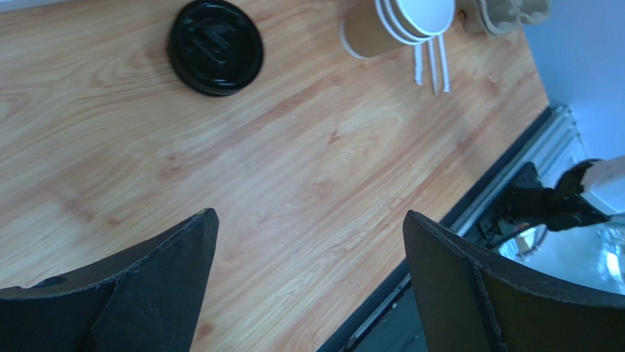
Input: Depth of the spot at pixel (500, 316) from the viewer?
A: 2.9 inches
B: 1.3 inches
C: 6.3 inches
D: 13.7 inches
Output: A
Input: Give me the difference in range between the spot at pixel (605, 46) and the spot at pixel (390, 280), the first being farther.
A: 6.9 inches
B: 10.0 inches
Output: A
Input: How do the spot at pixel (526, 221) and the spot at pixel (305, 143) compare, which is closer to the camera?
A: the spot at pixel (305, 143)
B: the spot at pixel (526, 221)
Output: A
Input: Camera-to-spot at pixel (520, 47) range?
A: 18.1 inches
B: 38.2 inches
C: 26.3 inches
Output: C
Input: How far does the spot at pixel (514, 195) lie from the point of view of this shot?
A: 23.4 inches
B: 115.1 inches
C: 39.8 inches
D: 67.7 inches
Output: A
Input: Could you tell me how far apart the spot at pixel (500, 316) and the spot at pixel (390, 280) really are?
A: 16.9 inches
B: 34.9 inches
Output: A
